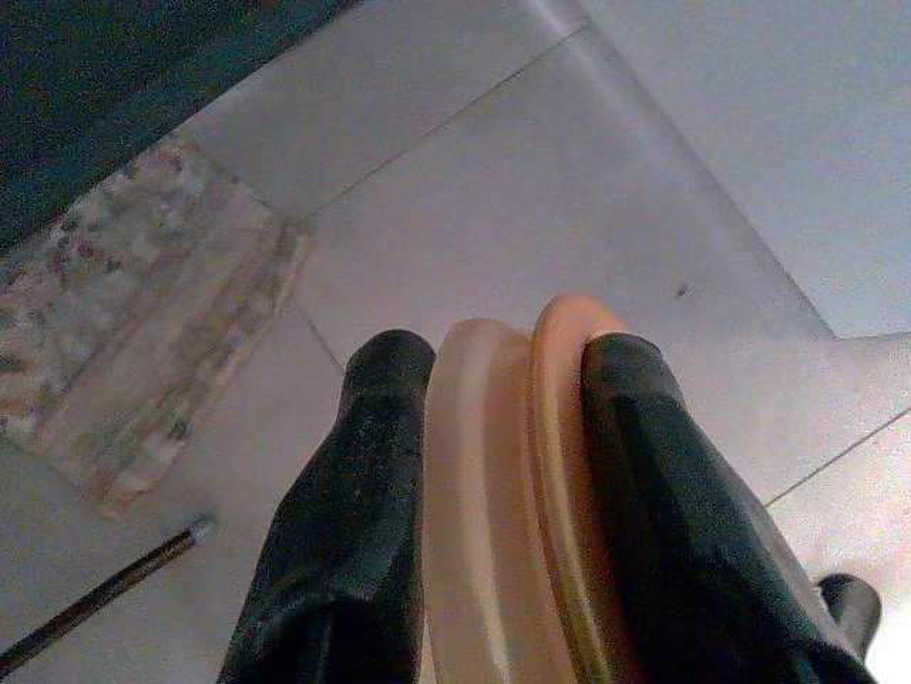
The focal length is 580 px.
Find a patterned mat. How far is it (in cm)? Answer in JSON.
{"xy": [130, 342], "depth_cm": 71.3}
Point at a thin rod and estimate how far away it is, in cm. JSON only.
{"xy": [101, 599], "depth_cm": 61.1}
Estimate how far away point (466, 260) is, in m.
0.697
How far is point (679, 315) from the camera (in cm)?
66.8
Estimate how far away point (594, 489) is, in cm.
7.4
